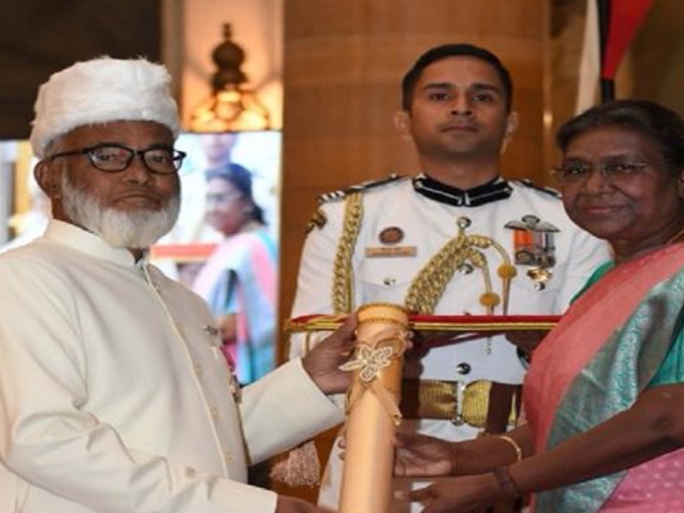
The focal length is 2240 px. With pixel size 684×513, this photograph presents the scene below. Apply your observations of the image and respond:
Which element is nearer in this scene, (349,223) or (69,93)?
(69,93)

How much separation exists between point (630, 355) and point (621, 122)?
0.54m

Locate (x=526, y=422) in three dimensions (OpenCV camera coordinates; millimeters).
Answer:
(435, 390, 5275)

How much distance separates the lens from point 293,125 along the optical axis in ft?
31.7

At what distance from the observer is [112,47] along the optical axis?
1551cm

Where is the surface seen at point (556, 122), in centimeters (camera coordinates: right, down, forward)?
(121, -76, 1270)

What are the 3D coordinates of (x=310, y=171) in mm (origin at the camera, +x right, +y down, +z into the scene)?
(-132, -360, 9516)

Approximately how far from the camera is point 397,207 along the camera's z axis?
6393 mm

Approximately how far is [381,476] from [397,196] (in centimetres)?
174

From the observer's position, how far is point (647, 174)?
4.96 metres

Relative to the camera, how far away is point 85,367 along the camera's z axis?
4.67 meters

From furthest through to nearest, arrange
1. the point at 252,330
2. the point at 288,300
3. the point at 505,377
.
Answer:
the point at 252,330
the point at 288,300
the point at 505,377

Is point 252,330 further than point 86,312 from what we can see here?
Yes

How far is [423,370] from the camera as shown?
6.07m

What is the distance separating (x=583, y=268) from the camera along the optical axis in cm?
628

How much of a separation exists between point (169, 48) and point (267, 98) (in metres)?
0.70

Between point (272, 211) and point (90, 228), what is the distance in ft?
28.9

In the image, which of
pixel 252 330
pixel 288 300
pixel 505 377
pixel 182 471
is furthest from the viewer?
pixel 252 330

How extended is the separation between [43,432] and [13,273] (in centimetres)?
37

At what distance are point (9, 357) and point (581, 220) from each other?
1.34 metres

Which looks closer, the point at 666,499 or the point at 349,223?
the point at 666,499

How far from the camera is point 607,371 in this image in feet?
15.8

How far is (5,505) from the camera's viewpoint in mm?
4666
